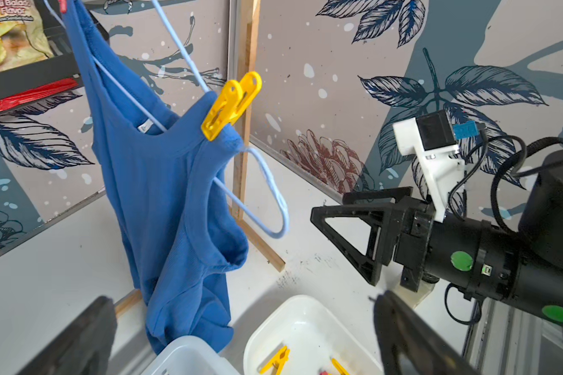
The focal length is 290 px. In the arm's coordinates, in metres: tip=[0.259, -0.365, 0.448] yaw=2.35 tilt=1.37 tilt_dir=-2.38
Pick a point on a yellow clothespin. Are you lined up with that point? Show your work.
Yellow clothespin: at (231, 105)
Spot straight below the gripper: below the image
Error right in the image ≈ -0.005 m
Error up in the image ≈ 0.103 m
Image right, in the arm's axes = (cos(yaw), sin(yaw)) = (cos(2.35), sin(2.35)) = (-0.703, 0.711)
Image up, in the arm's axes = (-sin(yaw), cos(yaw)) = (-0.711, -0.703)
Move = error right * image right + error up * image up = -0.005 * (-0.703, 0.711) + 0.103 * (-0.711, -0.703) = (-0.070, -0.076) m
Goal = tip + move = (0.259, -0.365) + (-0.070, -0.076) = (0.189, -0.441) m
Distance to move = sqrt((-0.070)^2 + (-0.076)^2) = 0.103 m
Lined up (within 0.02 m)? 0.103 >= 0.02, so no
